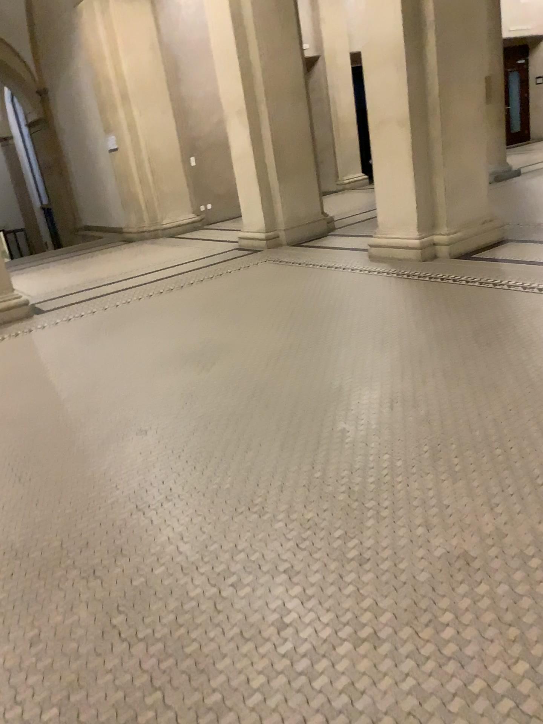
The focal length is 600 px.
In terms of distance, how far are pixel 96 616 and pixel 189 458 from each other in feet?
3.21

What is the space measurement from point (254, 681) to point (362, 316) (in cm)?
310

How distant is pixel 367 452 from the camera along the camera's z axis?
2.60 metres

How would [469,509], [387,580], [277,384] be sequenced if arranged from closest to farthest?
[387,580], [469,509], [277,384]

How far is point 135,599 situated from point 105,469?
0.98 meters

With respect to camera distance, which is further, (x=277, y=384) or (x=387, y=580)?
(x=277, y=384)

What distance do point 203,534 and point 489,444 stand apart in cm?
123

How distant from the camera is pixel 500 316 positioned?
388 centimetres

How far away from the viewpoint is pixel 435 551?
1946 mm

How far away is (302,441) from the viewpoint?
2791mm

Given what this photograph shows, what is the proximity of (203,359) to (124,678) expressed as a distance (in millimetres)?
2584

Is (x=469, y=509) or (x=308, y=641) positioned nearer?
(x=308, y=641)

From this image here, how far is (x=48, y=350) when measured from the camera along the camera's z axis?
193 inches

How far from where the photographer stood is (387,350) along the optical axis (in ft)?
12.1

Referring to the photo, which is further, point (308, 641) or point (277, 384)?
point (277, 384)

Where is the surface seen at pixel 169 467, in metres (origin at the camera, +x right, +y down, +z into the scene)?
(-0.46, 0.52, 2.76)

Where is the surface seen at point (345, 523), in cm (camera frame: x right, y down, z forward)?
(27, 61, 216)

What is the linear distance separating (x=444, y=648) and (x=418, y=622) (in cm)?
11

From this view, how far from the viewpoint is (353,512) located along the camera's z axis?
2.21 metres

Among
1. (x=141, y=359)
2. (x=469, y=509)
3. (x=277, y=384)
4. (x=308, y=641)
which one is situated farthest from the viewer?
(x=141, y=359)

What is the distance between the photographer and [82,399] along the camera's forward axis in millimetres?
3783

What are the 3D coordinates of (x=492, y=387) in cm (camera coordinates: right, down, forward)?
(110, 17, 298)

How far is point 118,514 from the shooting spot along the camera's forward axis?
245cm
